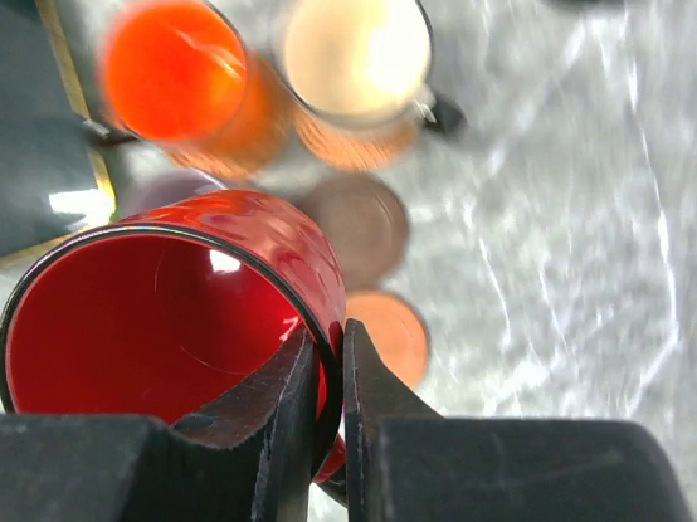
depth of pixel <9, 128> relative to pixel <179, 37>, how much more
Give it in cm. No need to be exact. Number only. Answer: 8
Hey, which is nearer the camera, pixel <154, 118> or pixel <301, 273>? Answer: pixel <301, 273>
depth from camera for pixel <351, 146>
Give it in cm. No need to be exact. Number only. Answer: 37
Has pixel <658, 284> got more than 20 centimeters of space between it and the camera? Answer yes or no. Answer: Yes
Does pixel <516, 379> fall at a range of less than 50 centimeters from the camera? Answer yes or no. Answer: Yes
